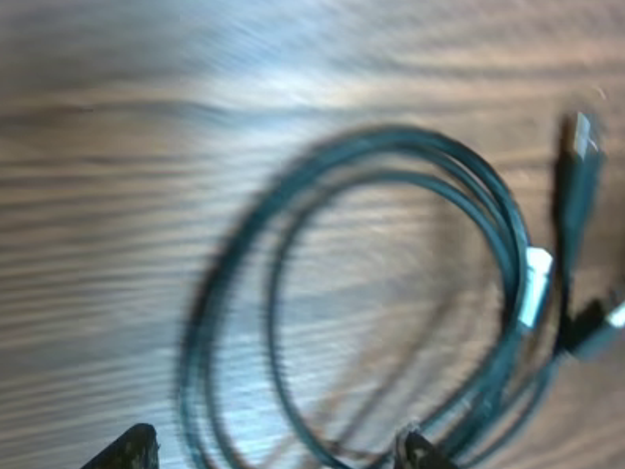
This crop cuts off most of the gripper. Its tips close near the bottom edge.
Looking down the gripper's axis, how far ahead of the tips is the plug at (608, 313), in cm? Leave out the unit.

10.5

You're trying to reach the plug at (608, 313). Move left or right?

right

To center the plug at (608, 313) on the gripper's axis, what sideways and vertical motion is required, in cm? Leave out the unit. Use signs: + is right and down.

(13.0, 3.1)

